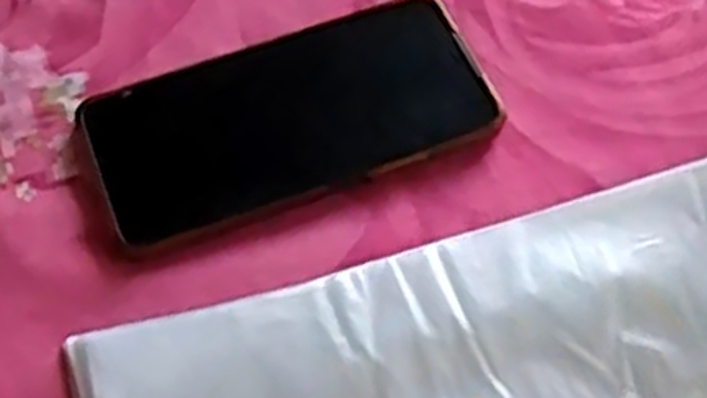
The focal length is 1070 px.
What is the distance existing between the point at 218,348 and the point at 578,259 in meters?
0.134

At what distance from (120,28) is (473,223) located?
0.176m

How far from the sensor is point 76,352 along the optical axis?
386mm

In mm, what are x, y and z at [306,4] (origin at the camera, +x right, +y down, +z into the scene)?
(-21, -86, 469)

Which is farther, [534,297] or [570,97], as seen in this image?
[570,97]

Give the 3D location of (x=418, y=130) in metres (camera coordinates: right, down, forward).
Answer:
(0.026, -0.027, 0.427)

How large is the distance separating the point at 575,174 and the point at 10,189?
0.225 m

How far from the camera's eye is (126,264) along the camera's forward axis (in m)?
0.401

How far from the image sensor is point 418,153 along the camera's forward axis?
0.426 m

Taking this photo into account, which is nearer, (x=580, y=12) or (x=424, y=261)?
(x=424, y=261)

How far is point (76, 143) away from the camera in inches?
16.99

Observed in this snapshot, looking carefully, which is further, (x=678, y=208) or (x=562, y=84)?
(x=562, y=84)

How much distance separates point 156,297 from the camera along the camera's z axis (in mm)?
396

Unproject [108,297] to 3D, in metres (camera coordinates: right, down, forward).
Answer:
(-0.091, 0.037, 0.397)

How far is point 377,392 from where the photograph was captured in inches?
14.80

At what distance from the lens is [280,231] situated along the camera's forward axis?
41.0 centimetres

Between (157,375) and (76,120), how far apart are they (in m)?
0.120

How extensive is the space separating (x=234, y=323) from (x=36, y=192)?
0.102 meters

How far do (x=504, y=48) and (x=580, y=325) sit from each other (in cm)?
13.2

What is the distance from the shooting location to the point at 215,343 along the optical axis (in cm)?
38.3

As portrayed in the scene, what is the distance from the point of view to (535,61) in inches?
18.15
